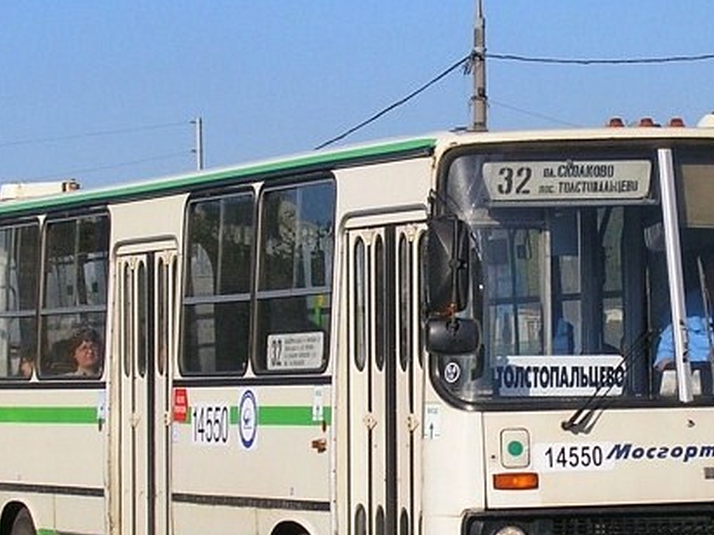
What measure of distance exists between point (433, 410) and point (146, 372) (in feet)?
12.1

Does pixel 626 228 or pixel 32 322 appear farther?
pixel 32 322

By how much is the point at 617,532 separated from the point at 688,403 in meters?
0.66

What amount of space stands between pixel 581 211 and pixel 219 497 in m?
3.16

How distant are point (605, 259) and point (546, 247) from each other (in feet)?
0.89

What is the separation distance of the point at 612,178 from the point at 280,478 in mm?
2527

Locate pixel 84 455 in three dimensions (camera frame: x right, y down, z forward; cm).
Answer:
(-164, 113, 1600)

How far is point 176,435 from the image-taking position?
578 inches

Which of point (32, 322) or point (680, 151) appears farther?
point (32, 322)

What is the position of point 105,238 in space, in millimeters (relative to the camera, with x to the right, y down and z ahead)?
(-1508, -172, 15896)

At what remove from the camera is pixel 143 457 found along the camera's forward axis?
15163mm

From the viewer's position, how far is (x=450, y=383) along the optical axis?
1174 centimetres

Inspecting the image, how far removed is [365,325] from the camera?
41.2ft

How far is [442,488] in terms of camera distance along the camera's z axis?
38.3ft

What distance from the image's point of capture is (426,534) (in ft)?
38.6

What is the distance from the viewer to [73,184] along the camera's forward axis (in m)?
17.3

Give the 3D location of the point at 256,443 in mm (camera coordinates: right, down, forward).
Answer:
(-517, 906, 13652)

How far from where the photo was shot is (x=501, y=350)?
38.6 feet

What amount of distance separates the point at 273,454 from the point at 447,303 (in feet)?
7.54

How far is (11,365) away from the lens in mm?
17143

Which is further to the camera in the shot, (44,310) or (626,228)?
(44,310)
